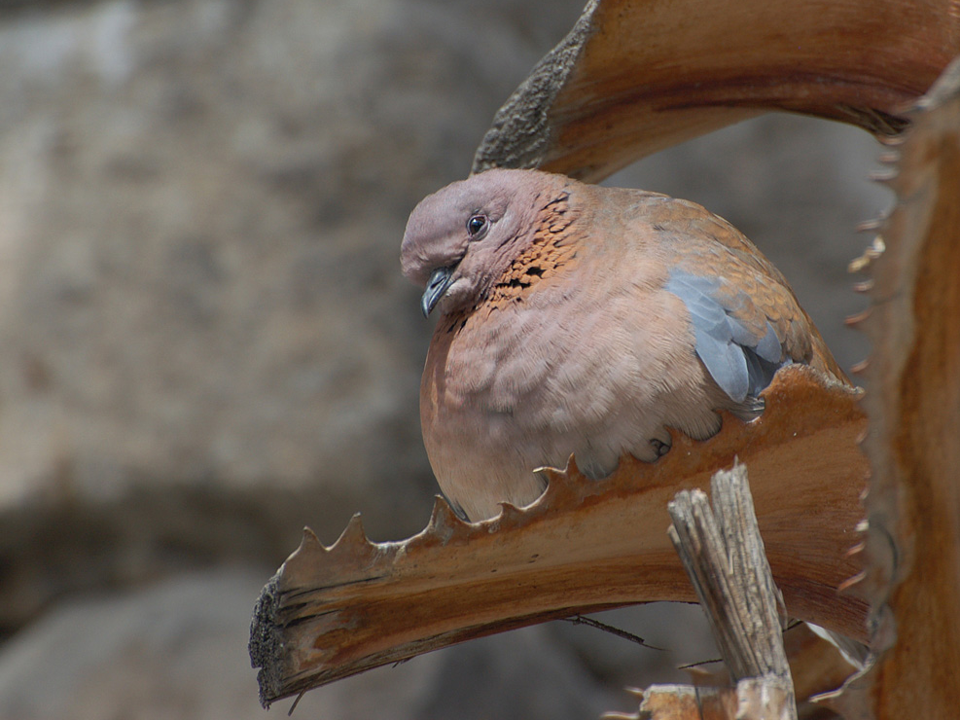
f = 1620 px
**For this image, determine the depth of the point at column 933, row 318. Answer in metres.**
Around 0.327 metres.

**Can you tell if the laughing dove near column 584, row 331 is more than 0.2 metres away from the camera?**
Yes.

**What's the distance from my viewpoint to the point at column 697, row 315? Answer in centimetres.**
Around 46.9 centimetres.

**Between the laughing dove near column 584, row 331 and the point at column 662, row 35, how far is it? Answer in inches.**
Around 4.1 inches.

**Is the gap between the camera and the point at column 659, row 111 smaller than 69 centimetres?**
Yes.

